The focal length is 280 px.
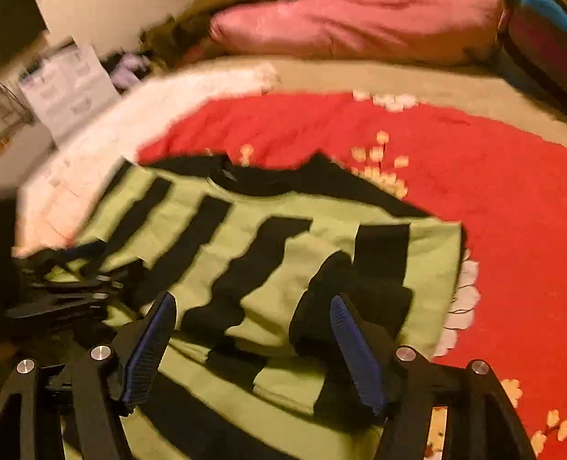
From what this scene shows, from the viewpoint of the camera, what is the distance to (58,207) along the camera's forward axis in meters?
0.42

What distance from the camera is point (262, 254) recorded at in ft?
0.71

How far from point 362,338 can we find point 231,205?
0.682ft

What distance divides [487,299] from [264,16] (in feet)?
2.94

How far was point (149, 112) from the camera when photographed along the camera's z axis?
61.3cm

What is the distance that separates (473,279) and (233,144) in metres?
0.34

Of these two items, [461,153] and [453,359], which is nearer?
[453,359]

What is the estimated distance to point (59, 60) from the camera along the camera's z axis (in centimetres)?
96.3

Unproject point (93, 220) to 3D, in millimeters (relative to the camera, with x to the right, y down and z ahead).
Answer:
(-234, -11, 287)

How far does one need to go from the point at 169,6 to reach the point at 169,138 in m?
2.62

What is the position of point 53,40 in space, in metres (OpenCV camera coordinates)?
(-1.509, -1.311, 1.054)

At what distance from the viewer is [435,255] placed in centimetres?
19.0

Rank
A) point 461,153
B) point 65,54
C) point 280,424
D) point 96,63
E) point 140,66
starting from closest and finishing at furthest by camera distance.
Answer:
1. point 280,424
2. point 461,153
3. point 65,54
4. point 96,63
5. point 140,66

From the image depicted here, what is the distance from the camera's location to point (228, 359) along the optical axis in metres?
0.18

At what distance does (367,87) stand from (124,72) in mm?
1650

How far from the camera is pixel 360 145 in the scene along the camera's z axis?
31.3cm

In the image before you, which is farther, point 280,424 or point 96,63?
point 96,63

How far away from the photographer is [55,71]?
37.98 inches

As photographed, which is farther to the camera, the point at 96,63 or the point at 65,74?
the point at 96,63

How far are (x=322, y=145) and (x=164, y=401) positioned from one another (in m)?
0.31

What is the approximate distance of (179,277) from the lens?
0.23m

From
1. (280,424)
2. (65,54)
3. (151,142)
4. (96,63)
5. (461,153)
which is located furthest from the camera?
(96,63)

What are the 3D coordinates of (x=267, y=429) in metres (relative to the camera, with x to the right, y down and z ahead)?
(-0.007, 0.125, 0.142)
